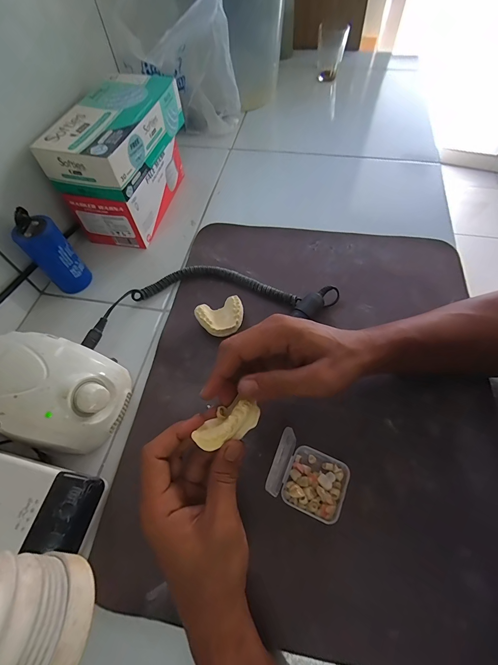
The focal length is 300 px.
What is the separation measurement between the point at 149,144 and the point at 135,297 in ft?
0.711

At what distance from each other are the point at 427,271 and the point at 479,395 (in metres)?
0.183

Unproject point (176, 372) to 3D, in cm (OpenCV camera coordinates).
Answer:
(-8.9, 4.9, 37.4)

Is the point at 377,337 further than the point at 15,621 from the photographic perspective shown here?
Yes

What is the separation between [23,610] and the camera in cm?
13.1

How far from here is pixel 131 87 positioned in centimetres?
45.3

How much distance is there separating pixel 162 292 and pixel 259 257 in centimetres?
15.1

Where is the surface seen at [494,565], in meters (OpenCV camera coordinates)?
(0.215, 0.204, 0.266)

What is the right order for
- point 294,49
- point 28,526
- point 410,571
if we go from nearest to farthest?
point 28,526, point 410,571, point 294,49

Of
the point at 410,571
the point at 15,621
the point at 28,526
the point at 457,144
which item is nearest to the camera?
the point at 15,621

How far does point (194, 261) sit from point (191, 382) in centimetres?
20.2

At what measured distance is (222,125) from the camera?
628mm

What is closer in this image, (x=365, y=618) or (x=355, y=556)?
(x=365, y=618)

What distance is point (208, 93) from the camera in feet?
1.939

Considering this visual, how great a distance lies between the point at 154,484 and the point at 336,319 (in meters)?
0.281

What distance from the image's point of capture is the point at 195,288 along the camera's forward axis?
1.413ft

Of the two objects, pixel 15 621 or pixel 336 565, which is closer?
pixel 15 621

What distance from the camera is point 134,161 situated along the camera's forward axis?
0.405 m

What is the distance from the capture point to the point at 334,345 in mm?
259

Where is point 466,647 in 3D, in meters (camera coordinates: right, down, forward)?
(0.175, 0.252, 0.244)

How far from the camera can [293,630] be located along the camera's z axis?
0.816ft

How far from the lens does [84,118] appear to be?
1.354 ft

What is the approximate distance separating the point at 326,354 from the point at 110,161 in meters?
0.342
